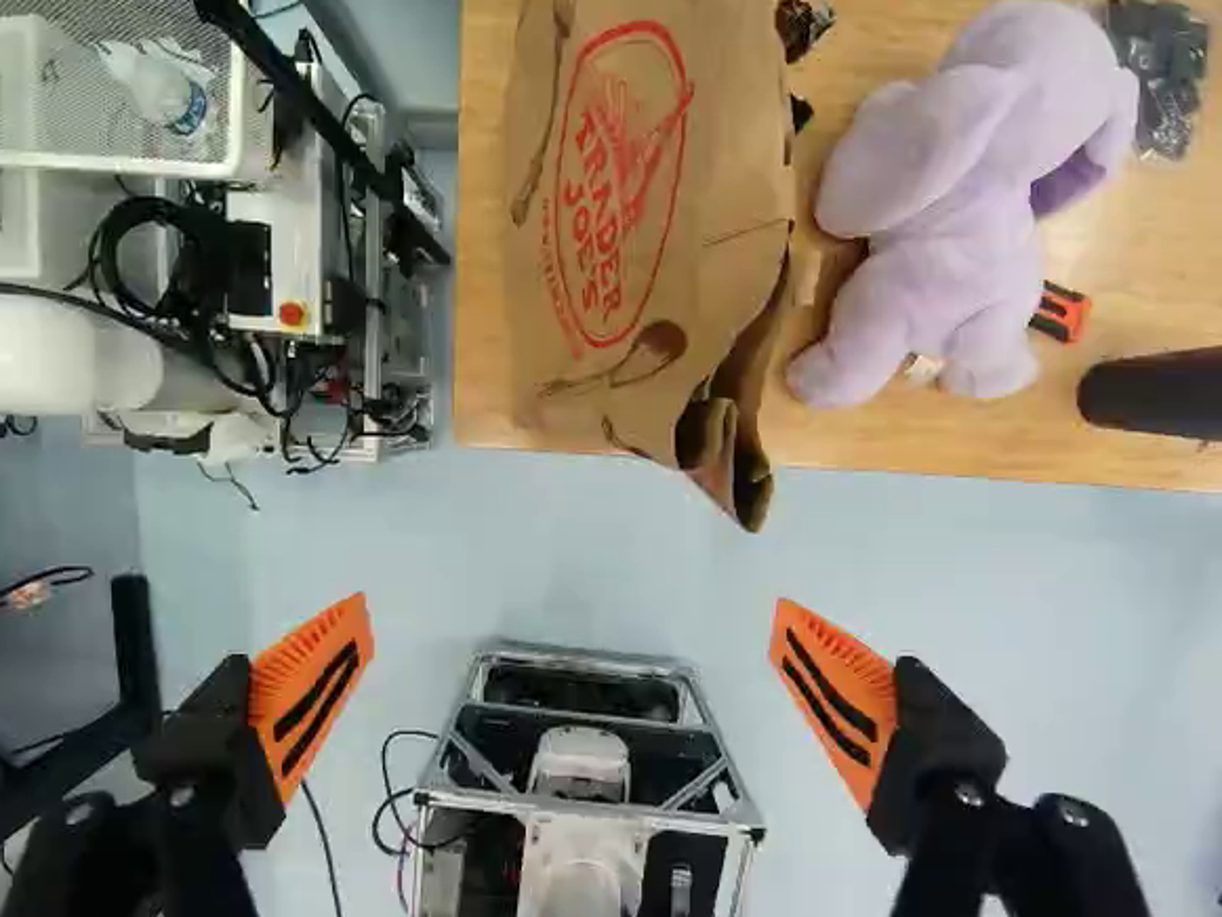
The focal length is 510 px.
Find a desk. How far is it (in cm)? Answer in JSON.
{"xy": [486, 188], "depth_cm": 49.2}
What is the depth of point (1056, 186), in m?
0.395
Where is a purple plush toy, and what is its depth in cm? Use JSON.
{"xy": [941, 188], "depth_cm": 36.8}
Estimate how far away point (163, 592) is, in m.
1.326
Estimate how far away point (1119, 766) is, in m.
1.365
